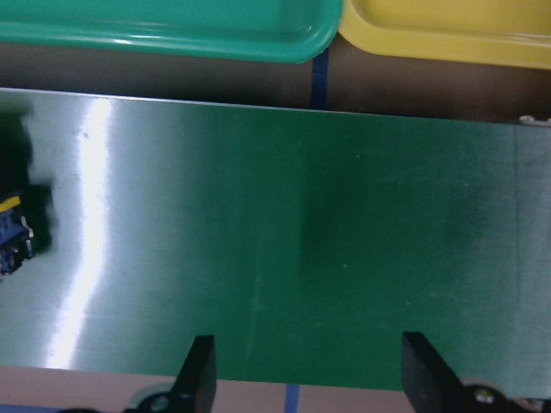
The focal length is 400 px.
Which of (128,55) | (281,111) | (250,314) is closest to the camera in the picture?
(281,111)

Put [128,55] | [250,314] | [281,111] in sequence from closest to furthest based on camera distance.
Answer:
[281,111], [250,314], [128,55]

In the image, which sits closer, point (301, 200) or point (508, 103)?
point (301, 200)

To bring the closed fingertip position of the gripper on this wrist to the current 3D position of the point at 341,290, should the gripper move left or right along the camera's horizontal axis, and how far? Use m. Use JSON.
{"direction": "right", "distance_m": 0.023}

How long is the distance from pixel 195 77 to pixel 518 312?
0.237 metres

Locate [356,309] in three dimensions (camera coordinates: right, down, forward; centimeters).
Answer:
(4.4, 5.6, 22.0)

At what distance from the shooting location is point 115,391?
30.7cm

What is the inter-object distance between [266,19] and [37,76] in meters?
0.154

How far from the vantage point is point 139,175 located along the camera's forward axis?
0.207 metres

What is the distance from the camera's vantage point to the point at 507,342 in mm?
221

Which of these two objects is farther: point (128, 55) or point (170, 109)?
point (128, 55)

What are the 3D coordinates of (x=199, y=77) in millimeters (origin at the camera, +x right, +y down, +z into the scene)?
(-51, -84, 260)

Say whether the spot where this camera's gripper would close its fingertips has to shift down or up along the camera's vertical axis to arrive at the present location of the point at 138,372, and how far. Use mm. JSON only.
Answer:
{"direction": "down", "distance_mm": 37}

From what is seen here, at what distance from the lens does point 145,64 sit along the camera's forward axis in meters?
0.259

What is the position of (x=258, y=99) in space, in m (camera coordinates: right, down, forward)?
(-0.012, -0.070, 0.263)

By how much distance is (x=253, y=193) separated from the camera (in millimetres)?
208

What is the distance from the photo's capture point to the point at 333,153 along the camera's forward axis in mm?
203

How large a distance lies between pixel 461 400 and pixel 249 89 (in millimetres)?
213

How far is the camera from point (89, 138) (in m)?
0.204

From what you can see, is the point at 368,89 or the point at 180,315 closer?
the point at 180,315

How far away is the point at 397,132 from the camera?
200mm

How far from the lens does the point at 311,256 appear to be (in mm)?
214

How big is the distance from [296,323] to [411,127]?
12.0 centimetres

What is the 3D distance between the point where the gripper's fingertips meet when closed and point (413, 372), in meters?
0.042

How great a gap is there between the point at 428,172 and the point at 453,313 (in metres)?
0.080

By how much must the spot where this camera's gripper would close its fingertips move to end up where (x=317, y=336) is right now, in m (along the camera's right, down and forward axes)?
(0.010, 0.015, 0.063)

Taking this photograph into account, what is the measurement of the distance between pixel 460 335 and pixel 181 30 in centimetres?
23.9
